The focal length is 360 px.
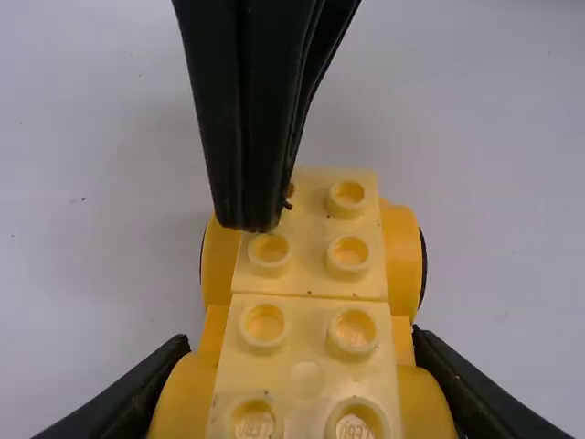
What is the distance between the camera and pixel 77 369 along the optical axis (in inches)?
3.99

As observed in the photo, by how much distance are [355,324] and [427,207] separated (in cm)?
8.8

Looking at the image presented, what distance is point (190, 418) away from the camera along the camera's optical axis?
62 mm

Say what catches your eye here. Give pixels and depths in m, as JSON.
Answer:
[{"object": "studs", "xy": [347, 255], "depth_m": 0.077}]

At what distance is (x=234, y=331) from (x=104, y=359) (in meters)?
0.061

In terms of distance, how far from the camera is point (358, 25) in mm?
240

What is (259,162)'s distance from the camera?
6.2 centimetres

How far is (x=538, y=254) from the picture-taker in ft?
0.423

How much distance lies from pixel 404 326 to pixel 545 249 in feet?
0.267

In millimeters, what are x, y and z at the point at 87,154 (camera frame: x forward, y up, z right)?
(157, 31, -95)

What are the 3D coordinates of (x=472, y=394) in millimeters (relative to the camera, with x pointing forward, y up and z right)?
(62, -30, 30)

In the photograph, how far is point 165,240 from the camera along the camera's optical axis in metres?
0.130

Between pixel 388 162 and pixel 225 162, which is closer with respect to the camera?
pixel 225 162

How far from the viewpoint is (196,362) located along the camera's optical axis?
0.073 m

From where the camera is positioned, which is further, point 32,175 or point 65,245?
point 32,175

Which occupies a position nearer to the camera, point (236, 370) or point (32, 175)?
point (236, 370)

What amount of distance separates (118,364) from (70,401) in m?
0.014

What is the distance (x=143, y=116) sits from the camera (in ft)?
0.571
